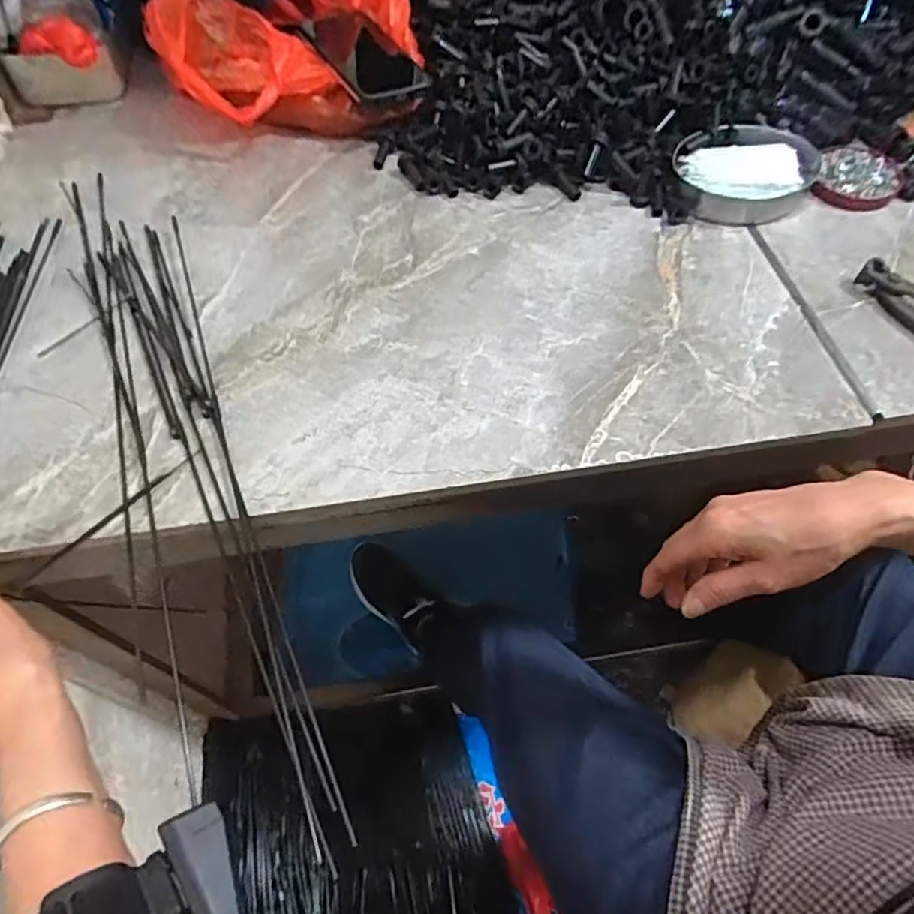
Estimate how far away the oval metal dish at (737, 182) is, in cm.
55.7
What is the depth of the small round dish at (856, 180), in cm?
56.3
